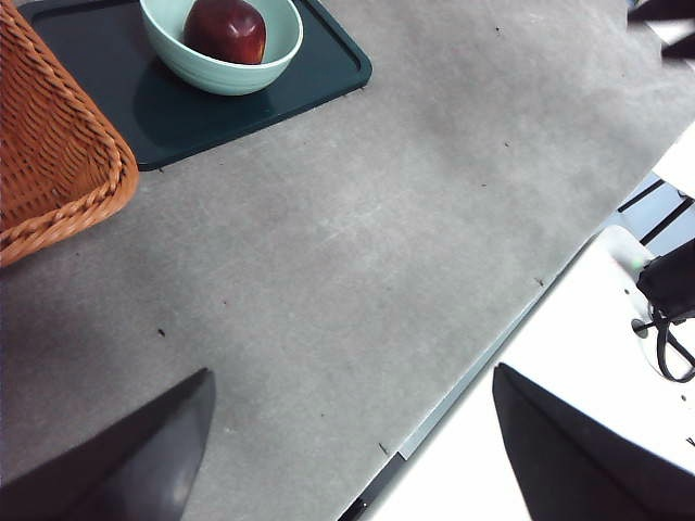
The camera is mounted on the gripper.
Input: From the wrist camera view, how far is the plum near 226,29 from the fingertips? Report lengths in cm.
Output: 32.6 cm
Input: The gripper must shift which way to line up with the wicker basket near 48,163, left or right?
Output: left
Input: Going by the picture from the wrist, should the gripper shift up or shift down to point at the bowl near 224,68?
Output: up
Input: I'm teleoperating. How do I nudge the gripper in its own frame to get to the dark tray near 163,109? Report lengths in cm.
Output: left 14.7 cm / up 4.8 cm / forward 28.7 cm
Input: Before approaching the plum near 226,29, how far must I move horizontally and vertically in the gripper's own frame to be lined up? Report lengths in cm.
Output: left 9.6 cm / up 10.3 cm
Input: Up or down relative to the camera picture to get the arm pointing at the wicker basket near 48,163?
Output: up
